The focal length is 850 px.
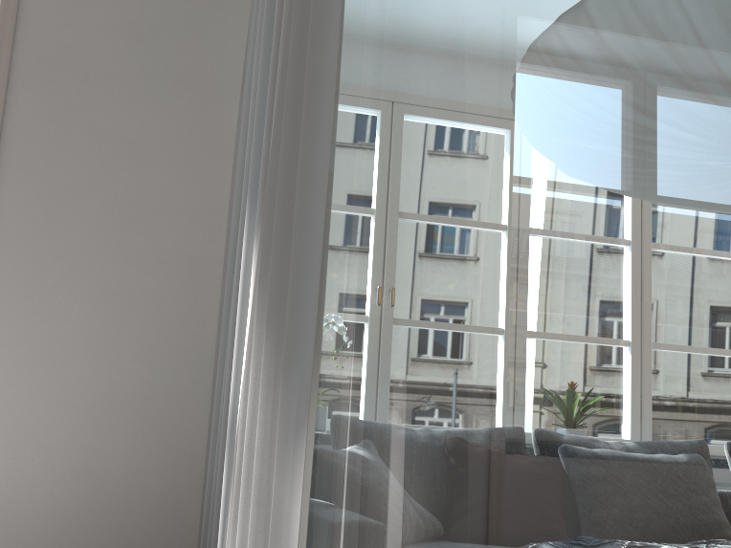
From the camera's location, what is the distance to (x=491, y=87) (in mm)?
793

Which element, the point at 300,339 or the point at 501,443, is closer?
the point at 501,443

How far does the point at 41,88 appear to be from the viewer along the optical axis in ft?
9.60

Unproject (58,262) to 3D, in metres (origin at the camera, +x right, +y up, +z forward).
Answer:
(-1.03, 0.04, 2.83)

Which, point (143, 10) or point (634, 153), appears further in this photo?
point (143, 10)

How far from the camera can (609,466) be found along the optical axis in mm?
511

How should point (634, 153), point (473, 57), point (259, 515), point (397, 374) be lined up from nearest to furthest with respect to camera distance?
point (634, 153)
point (473, 57)
point (397, 374)
point (259, 515)

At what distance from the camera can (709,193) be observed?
0.45 meters

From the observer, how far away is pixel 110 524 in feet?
8.89

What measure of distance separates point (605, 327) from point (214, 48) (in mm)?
2790

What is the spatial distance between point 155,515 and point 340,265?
1667 millimetres

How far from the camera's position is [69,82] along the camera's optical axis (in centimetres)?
295

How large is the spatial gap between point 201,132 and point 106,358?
0.86 metres

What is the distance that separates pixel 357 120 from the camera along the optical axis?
142cm

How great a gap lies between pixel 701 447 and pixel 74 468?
2605 mm

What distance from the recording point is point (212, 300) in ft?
9.59

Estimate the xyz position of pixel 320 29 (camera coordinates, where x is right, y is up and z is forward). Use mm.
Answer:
(-68, 364, 1273)

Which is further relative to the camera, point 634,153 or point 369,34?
point 369,34

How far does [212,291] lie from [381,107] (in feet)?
5.89

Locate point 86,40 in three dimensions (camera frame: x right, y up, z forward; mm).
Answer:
(-978, 818, 2996)

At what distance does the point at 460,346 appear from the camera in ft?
2.62

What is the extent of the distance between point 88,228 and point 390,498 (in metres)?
2.17

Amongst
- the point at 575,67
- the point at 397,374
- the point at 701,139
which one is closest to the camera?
the point at 701,139
